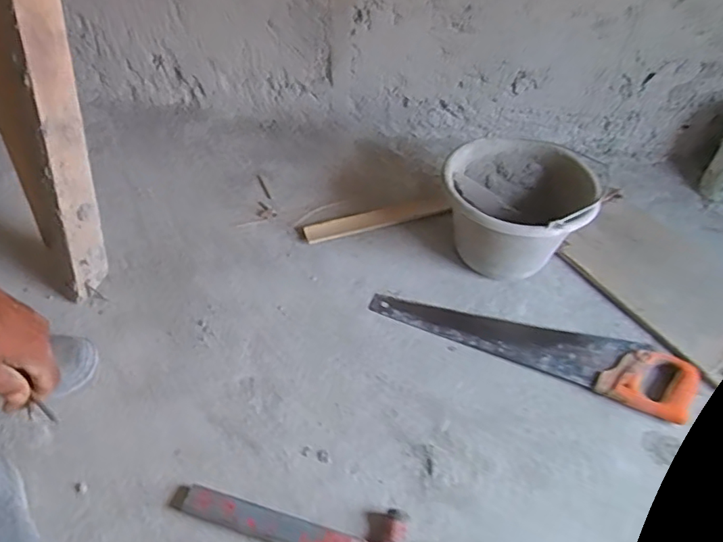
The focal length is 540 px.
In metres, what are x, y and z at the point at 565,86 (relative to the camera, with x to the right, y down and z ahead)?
(0.381, -0.347, 1.014)

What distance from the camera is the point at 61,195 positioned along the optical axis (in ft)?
2.501

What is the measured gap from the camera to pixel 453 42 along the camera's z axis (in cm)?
97.0

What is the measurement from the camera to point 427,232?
0.990 m

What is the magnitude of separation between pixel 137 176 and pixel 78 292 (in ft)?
0.952

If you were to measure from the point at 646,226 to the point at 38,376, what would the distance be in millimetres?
972

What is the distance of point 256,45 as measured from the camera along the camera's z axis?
1.034 m

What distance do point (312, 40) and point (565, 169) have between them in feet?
1.692

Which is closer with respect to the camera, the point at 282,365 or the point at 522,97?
the point at 282,365

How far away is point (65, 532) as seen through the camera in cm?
66.7

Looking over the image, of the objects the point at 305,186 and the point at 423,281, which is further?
the point at 305,186

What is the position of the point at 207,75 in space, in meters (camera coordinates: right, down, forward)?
(-0.310, -0.394, 1.089)

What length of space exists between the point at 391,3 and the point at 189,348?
0.668 meters

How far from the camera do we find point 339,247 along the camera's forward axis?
0.966 meters

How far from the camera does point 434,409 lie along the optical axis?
0.775 metres

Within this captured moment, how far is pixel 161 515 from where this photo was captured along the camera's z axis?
685mm

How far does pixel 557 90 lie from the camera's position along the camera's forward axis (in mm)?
1022

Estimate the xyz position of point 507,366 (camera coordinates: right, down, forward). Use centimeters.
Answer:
(22.2, 14.5, 82.1)

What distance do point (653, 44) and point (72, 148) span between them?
0.946m

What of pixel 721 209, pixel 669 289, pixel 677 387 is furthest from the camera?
pixel 721 209

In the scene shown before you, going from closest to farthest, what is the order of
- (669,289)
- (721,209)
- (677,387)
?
1. (677,387)
2. (669,289)
3. (721,209)

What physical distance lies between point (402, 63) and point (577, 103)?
346mm
